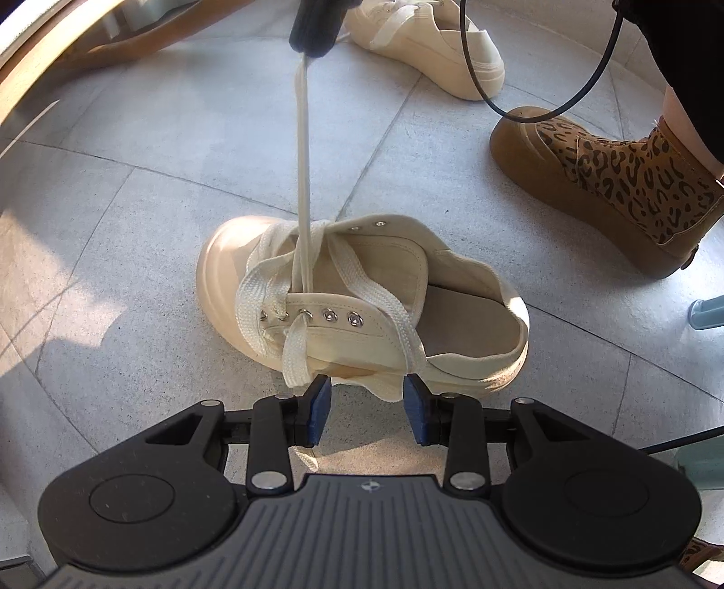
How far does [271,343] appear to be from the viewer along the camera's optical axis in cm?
21.4

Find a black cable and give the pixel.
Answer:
[495, 108]

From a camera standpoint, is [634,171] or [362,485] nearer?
[362,485]

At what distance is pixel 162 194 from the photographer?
31.6 centimetres

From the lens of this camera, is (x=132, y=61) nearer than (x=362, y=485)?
No

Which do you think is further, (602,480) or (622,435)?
(622,435)

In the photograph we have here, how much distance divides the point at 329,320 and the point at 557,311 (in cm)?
21.0

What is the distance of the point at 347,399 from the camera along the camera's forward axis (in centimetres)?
25.2

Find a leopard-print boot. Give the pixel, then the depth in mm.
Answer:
[610, 181], 234 mm

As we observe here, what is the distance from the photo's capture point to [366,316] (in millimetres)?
173

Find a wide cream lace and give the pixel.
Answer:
[300,158]

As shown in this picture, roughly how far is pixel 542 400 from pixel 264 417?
236 mm

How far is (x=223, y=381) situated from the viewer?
257mm

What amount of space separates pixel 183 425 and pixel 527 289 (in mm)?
278

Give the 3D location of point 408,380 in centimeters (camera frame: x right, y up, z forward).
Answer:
(1.7, -3.4, 14.4)

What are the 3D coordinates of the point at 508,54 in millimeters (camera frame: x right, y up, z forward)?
(217, 386, 389)

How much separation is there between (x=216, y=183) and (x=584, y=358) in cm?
40.0

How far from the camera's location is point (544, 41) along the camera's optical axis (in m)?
0.415

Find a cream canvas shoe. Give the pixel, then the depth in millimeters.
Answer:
(452, 290), 226 millimeters

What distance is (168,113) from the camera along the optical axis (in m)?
0.360

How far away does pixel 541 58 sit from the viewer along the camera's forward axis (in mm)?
392
